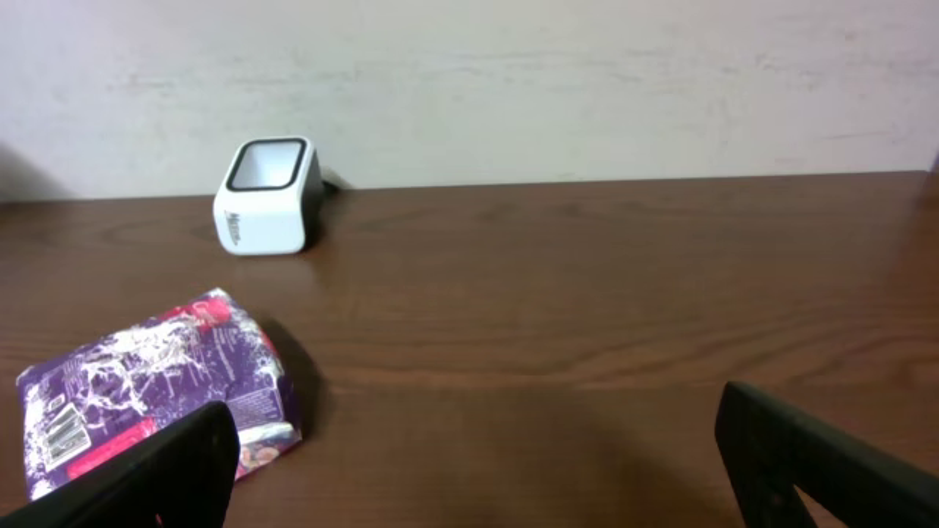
What move, in m along the camera axes (x right, y down, z forward), would bring the gripper's fingertips exactly to the purple packet?
(-0.184, 0.033, 0.149)
In the camera's frame, with x right, y down, z forward, what is the (x, y, z) position of the white barcode scanner in m?
(-0.186, -0.051, 0.443)
